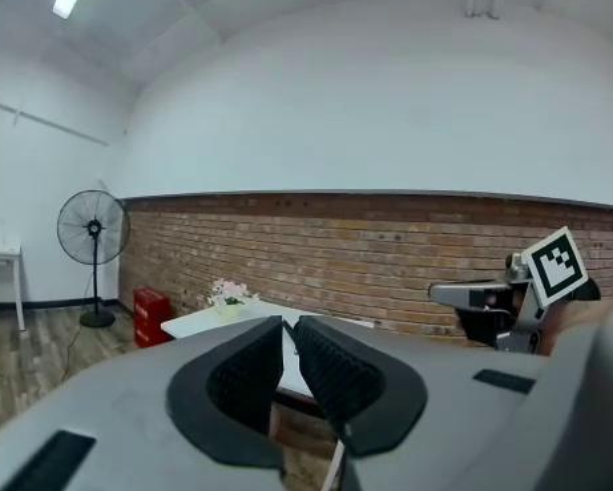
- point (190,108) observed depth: 141.0 centimeters
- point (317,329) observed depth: 9.8 centimeters
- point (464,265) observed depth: 91.7 centimeters
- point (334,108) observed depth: 99.4 centimeters
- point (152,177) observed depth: 156.5 centimeters
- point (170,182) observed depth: 145.2 centimeters
